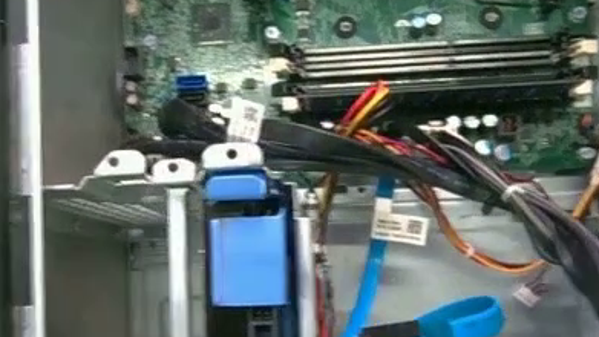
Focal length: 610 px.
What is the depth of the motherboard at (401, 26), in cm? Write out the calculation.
Real size ≈ 24.5 cm
Edge pixels: (124, 26), (592, 26)
Apparent size = 592 − 124 = 468 px
Distance = focal length × real size ÷ apparent size = 610 × 24.5 ÷ 468 = 31.9 cm
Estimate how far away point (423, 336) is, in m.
0.208
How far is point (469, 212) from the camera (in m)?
0.322
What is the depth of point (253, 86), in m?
0.322
